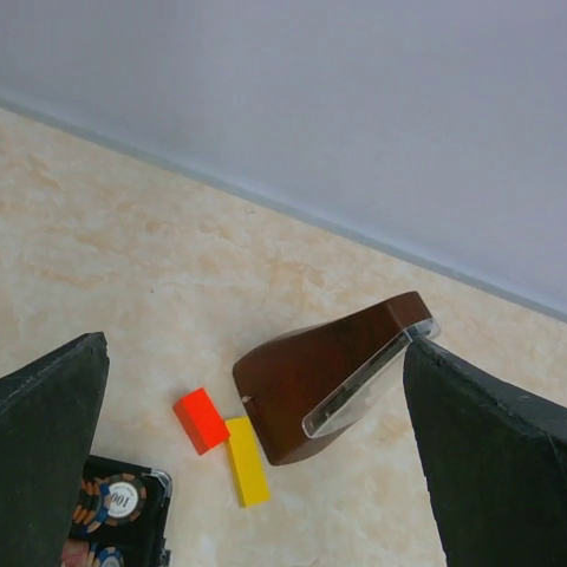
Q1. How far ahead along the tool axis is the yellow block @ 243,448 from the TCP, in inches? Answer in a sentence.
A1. The remaining forward travel before the fingers are even with the yellow block @ 243,448 is 4.0 inches.

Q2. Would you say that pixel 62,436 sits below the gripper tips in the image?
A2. Yes.

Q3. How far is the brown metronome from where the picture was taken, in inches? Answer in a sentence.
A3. From the lens, the brown metronome is about 16.5 inches away.

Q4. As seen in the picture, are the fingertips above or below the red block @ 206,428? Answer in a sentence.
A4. The fingertips appear above the red block @ 206,428 in the picture.

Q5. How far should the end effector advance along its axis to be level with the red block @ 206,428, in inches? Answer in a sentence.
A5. The approach-axis offset between the TCP and the red block @ 206,428 is 4.2 inches.

